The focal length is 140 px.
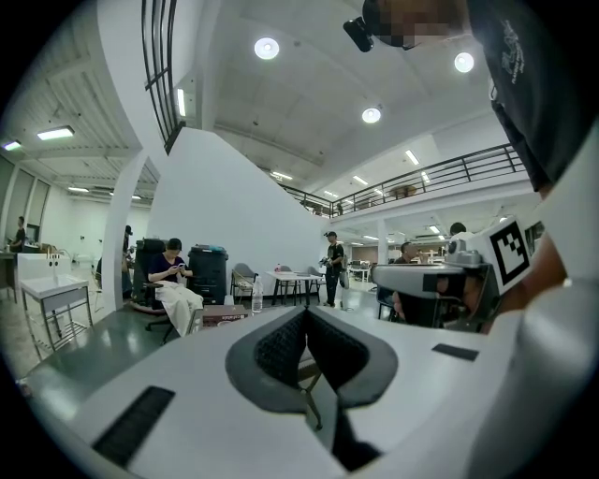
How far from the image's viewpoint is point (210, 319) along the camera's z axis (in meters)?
0.59

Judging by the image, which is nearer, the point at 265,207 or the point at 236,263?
the point at 236,263

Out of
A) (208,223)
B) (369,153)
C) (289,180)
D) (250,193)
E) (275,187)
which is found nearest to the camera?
(208,223)

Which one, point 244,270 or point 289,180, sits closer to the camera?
point 244,270

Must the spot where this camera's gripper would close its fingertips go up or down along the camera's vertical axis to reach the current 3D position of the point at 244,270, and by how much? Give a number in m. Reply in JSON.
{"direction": "down", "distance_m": 0.607}

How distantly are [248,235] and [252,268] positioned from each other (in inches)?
27.79

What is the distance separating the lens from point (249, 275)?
2.81 meters

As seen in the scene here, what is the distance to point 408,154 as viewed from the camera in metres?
4.76

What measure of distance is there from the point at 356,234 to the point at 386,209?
291.5 cm

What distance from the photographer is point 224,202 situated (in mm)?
2652

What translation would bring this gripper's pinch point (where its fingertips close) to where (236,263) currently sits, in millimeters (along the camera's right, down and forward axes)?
(-1357, 445, 2599)

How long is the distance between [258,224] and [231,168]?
1397 mm

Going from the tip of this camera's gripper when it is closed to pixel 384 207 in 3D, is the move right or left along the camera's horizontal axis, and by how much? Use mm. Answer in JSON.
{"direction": "right", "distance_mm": 2505}

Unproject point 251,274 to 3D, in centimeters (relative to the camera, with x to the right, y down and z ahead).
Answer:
(-107.5, 75.1, 282.8)

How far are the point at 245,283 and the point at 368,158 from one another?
598.1cm

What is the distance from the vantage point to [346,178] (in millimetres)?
7283

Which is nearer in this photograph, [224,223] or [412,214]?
[224,223]

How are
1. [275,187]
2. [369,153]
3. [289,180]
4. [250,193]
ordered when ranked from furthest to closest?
[289,180], [369,153], [275,187], [250,193]

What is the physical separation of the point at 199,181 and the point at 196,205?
503mm

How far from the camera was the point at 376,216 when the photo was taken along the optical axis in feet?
13.89

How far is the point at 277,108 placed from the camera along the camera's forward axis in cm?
411.9

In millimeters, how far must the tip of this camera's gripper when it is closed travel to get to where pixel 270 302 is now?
3067

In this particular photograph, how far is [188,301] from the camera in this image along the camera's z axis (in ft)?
3.54

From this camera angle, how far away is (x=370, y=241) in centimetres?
757.1

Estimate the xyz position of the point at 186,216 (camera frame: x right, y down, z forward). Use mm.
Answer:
(-2207, -429, 2241)

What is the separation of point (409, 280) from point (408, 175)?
17.387 feet

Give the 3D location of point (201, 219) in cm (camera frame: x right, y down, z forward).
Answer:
(-196.0, -38.3, 240.0)
